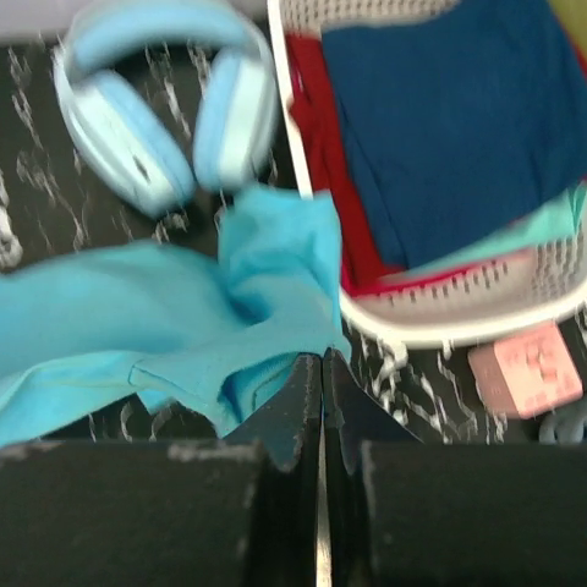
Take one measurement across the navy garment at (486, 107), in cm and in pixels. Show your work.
True size ≈ 19.2 cm
Opposite edges: (347, 157), (582, 73)
Size in pixels = sqrt((582 - 347)^2 + (157 - 73)^2) = 250 px
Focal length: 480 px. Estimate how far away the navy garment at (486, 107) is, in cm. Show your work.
Distance from the camera = focal length * true size / size in pixels = 480 * 19.2 / 250 = 36.9 cm
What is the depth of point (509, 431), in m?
0.433
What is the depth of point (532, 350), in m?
0.385
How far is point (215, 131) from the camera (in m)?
0.360
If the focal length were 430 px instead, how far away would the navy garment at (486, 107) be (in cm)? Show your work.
Distance from the camera = focal length * true size / size in pixels = 430 * 19.2 / 250 = 33.0 cm
